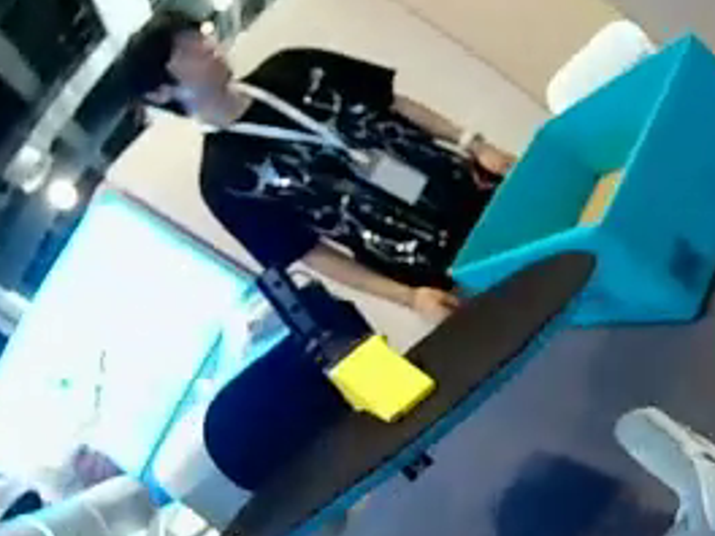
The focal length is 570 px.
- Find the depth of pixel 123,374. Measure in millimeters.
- Roughly 1779 mm from the viewpoint.
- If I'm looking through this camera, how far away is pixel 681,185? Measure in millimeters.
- Close to 482 mm.
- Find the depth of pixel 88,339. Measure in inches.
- Estimated at 70 in.
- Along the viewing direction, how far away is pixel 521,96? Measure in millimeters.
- The depth is 2598 mm.
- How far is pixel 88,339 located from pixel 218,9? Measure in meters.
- About 4.90 m, straight-line.
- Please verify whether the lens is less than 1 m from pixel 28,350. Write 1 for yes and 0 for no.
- 0
